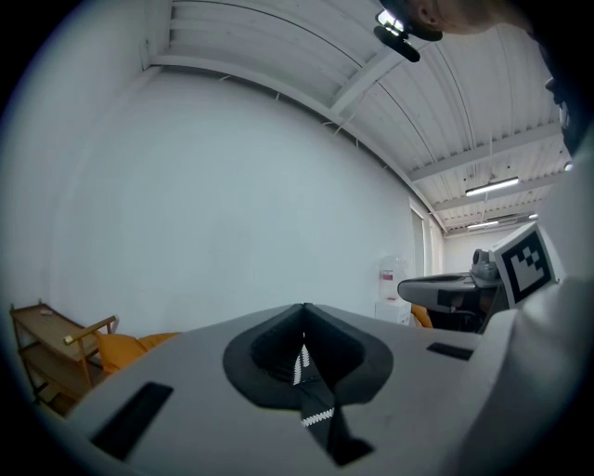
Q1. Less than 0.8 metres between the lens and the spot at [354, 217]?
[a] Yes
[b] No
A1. [b] No

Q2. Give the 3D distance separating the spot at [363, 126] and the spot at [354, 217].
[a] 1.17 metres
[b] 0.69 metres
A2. [a] 1.17 metres

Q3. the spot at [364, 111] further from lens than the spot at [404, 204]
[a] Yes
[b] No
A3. [b] No

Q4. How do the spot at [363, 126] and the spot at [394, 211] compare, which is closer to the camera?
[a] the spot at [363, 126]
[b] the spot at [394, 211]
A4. [a] the spot at [363, 126]

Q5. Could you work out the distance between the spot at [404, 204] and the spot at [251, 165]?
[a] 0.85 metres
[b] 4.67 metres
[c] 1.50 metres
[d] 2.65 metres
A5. [d] 2.65 metres

